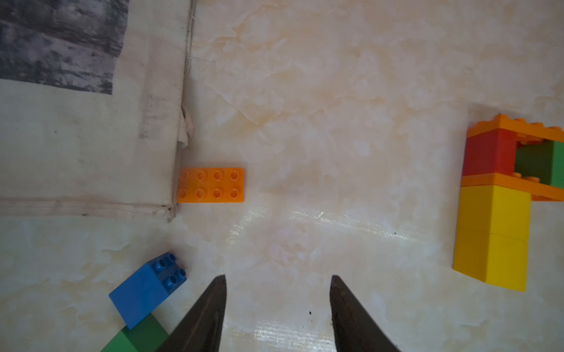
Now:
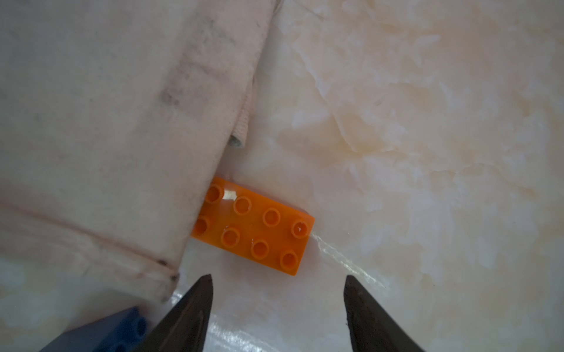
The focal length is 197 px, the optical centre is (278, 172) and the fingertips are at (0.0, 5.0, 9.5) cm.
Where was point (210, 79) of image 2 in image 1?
[158, 120]
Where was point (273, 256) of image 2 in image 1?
[225, 194]
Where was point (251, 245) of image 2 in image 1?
[211, 193]
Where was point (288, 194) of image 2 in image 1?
[227, 162]
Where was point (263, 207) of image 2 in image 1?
[211, 172]
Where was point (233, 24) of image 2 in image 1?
[162, 91]
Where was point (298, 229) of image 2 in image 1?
[234, 176]
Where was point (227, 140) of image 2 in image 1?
[176, 143]
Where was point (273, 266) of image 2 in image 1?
[228, 201]
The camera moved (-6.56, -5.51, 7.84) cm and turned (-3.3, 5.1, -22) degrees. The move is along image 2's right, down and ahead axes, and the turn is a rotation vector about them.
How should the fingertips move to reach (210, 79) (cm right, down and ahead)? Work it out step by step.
In image 1: (158, 120)
Lens distortion: small
Corrected for the turn = (158, 120) rotated by (3.3, -5.1, 22) degrees = (163, 56)
Disparity in x = 163 − 210 = -47 px
Pixels from centre = 163 − 278 = -115 px
Depth = (focal length × move right − pixels from centre × move ahead) / disparity = (197 × (-6.56) − (-115) × 7.84) / (-47) = (-1292.32 − (-901.6)) / (-47) = -390.72 / (-47) = 8.3 cm
Right of the camera ≈ -2.8 cm
Down from the camera ≈ -3.6 cm
From the fingertips = (right, down, depth) − fingertips = (-2.8, -3.6, 8.3) − (0.0, 5.0, 9.5) = (-2.8, -8.6, -1.2) cm
Between the fingers? no
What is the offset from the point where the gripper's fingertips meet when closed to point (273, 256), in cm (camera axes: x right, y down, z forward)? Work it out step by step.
In image 1: (225, 194)
Lens distortion: small
Corrected for the turn = (225, 194) rotated by (3.3, -5.1, 22) degrees = (204, 158)
Disparity in y = 158 − 256 = -98 px
Pixels from centre = 158 − 172 = -14 px
Depth = (focal length × move down − pixels from centre × move ahead) / disparity = (197 × (-5.51) − (-14) × 7.84) / (-98) = (-1085.47 − (-109.76)) / (-98) = -975.71 / (-98) = 10.0 cm
Right of the camera ≈ -0.2 cm
Down from the camera ≈ 4.0 cm
From the fingertips = (right, down, depth) − fingertips = (-0.2, 4.0, 10.0) − (0.0, 5.0, 9.5) = (-0.2, -1.0, 0.5) cm
Between the fingers? maybe
